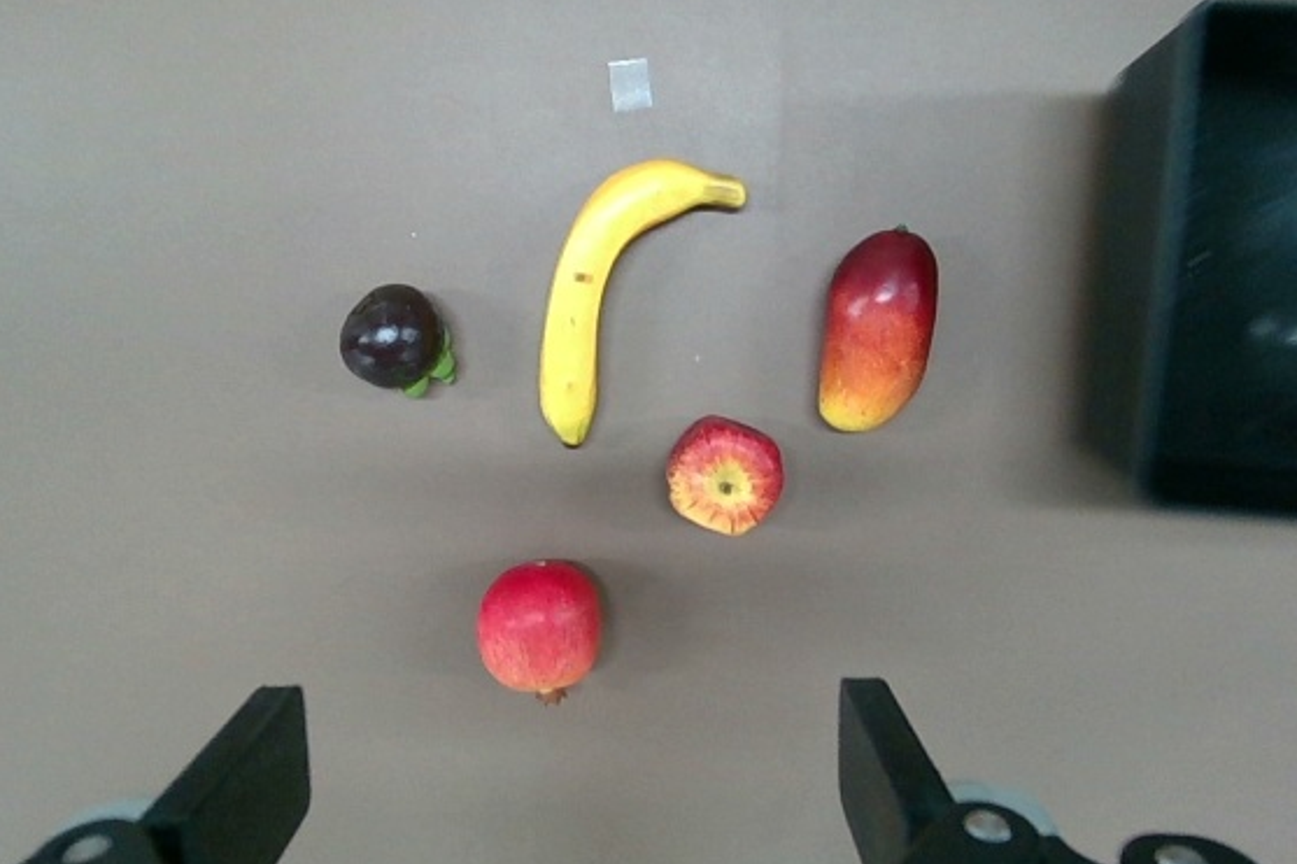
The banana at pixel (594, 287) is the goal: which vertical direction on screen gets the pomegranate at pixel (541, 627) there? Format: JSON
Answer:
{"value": "up"}
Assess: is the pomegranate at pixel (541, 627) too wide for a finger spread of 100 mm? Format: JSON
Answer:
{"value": false}
